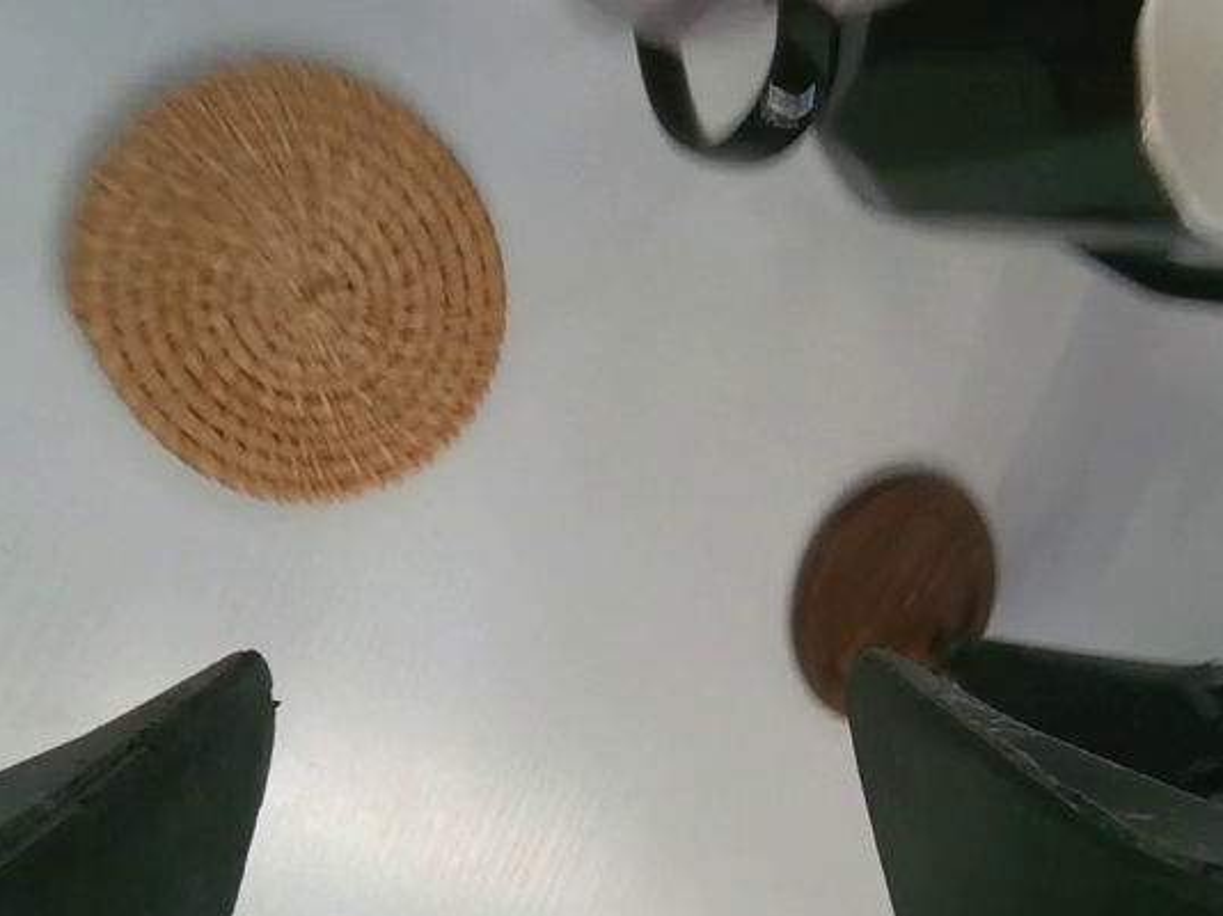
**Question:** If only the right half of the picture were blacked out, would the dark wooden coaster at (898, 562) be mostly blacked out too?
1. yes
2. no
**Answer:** 1. yes

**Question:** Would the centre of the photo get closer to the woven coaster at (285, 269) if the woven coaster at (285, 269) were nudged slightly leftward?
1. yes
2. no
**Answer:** 2. no

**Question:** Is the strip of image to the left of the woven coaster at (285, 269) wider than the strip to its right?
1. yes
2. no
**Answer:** 2. no

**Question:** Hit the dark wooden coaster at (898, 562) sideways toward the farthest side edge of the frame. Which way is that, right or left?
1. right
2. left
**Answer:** 2. left

